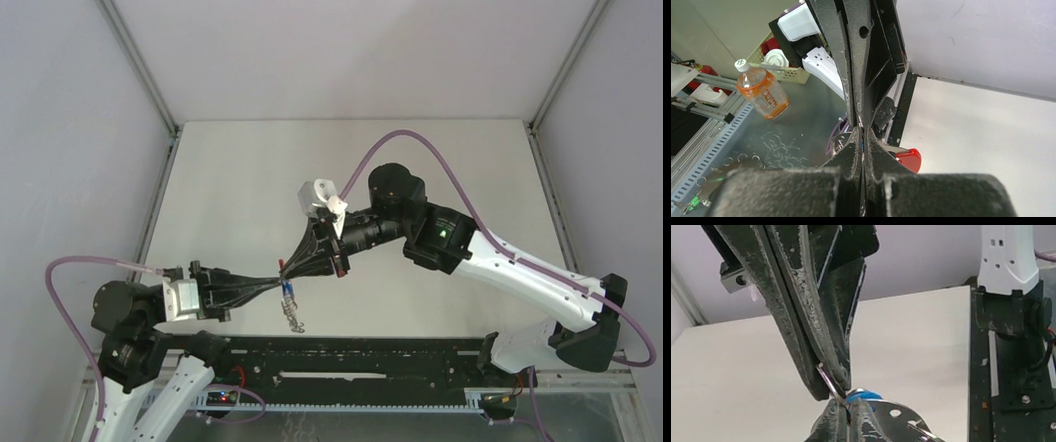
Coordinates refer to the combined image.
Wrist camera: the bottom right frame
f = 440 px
lens-to-spot at x=804, y=394 distance ... 0.753 m
the spot at x=863, y=366 depth ... 0.763 m
the spot at x=912, y=383 distance from viewpoint ... 0.693 m
spatial distance the spot at x=725, y=300 to the spot at x=915, y=386 ... 0.616 m
farther item, the spot at x=725, y=300 vs the spot at x=915, y=386 ... the spot at x=725, y=300
the spot at x=762, y=335 camera distance ... 0.953 m
